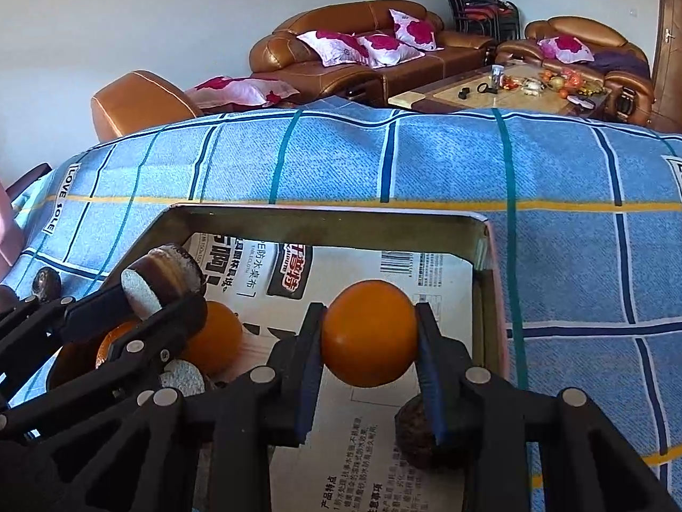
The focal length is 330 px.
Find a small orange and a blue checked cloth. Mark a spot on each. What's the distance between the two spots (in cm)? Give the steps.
Small orange: at (369, 330), depth: about 9.7 cm
Blue checked cloth: at (607, 297), depth: about 15.2 cm
Difference in the image plane: about 14.2 cm
Depth difference = 15.2 - 9.7 = 5.5 cm
Distance = sqrt(difference in the image plane^2 + depth difference^2) = sqrt(14.2^2 + 5.5^2) = 15.2 cm
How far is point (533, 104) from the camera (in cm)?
124.0
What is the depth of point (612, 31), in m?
2.16
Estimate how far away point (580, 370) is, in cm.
12.7
